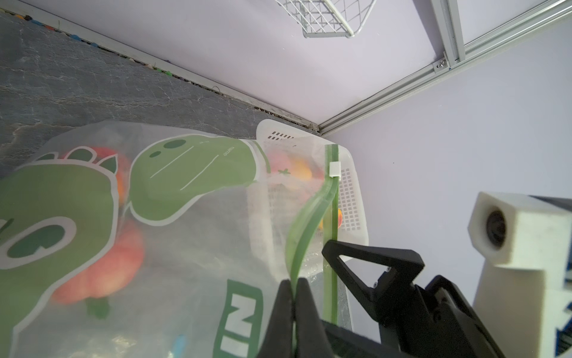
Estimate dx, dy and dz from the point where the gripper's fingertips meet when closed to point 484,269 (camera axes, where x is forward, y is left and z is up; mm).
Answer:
(18, -111, 1)

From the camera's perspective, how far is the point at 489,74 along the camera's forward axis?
0.453m

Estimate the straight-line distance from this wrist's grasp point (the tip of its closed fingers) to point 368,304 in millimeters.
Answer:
93

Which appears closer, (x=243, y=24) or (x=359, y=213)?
(x=243, y=24)

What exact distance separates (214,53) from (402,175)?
54.8 centimetres

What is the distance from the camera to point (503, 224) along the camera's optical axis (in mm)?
86

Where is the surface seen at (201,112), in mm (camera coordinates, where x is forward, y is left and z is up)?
(393, 170, 116)

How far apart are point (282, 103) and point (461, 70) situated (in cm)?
44.6

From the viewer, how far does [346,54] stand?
44.4cm

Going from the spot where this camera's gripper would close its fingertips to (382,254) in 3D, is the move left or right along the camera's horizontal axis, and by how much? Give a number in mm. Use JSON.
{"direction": "right", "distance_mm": 69}

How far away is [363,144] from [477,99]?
0.279m

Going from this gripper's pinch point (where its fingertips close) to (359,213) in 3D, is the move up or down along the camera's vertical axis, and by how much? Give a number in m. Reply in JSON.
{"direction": "down", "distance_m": 0.043}

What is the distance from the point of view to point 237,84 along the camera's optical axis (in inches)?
18.68

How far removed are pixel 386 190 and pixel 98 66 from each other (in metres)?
0.674

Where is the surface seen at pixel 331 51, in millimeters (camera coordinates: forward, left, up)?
(429, -92, 251)

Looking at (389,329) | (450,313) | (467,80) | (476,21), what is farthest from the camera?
(467,80)

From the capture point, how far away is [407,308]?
0.143 metres

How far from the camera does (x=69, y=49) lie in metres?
0.274

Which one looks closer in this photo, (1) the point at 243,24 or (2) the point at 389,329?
(2) the point at 389,329

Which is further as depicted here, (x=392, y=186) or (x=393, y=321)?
(x=392, y=186)

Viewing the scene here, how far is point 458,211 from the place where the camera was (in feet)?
1.586

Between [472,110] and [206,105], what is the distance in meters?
0.604

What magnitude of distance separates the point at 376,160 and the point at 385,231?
20.2cm

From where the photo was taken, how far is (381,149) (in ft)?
2.006

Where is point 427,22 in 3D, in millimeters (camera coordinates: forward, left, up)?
(393, -274, 282)

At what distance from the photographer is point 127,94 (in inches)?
12.21

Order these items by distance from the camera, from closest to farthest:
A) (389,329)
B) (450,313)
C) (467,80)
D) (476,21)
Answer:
(450,313) → (389,329) → (476,21) → (467,80)
